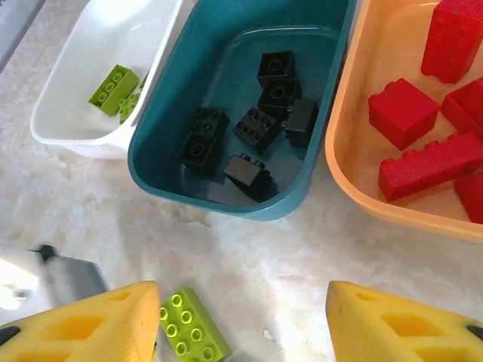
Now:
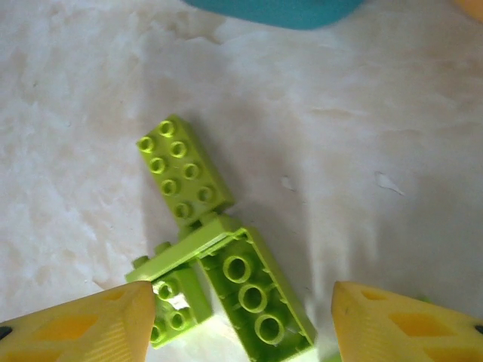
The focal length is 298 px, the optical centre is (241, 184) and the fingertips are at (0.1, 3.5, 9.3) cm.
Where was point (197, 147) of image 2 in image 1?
[199, 311]
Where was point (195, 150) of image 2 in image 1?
[198, 315]
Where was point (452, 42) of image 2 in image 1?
[362, 225]
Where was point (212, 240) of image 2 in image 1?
out of view
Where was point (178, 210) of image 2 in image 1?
out of view
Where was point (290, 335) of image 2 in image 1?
out of view
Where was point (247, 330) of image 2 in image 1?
out of view
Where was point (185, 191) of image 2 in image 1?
[193, 350]
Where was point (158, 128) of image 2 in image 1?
[170, 300]
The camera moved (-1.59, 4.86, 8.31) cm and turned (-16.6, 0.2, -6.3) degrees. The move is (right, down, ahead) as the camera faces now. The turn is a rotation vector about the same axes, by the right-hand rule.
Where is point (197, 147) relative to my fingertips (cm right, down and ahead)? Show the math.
In image 1: (199, 311)
Lens distortion: small
Corrected for the turn = (199, 311) rotated by (16.6, -0.2, 6.3) degrees = (193, 213)
Parallax in y = 213 - 147 = 66 px
Pixels from centre = 213 - 184 = 29 px
Depth = (focal length · move down - pixels from centre · move ahead) / parallax = (298 · 4.86 - 29 · 8.31) / 66 = (1448.28 - 240.99) / 66 = 1207.29 / 66 = 18.3 cm
Right of the camera = (x - centre x) · depth / focal length = (197 - 241) · 18.3 / 298 = -2.7 cm
Down from the camera = (y - centre y) · depth / focal length = (147 - 184) · 18.3 / 298 = -2.3 cm
Offset = (right, down, depth) - fingertips = (-2.7, -2.3, 18.3) - (0.1, 3.5, 9.3) = (-2.8, -5.8, 9.0) cm
Between the fingers? no
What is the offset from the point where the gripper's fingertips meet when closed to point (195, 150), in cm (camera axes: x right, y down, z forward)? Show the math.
In image 1: (198, 315)
Lens distortion: small
Corrected for the turn = (198, 315) rotated by (16.6, -0.2, 6.3) degrees = (192, 216)
Parallax in y = 216 - 150 = 66 px
Pixels from centre = 216 - 184 = 32 px
Depth = (focal length · move down - pixels from centre · move ahead) / parallax = (298 · 4.86 - 32 · 8.31) / 66 = (1448.28 - 265.92) / 66 = 1182.36 / 66 = 17.9 cm
Right of the camera = (x - centre x) · depth / focal length = (195 - 241) · 17.9 / 298 = -2.8 cm
Down from the camera = (y - centre y) · depth / focal length = (150 - 184) · 17.9 / 298 = -2.0 cm
Offset = (right, down, depth) - fingertips = (-2.8, -2.0, 17.9) - (0.1, 3.5, 9.3) = (-2.9, -5.5, 8.6) cm
Between the fingers? no
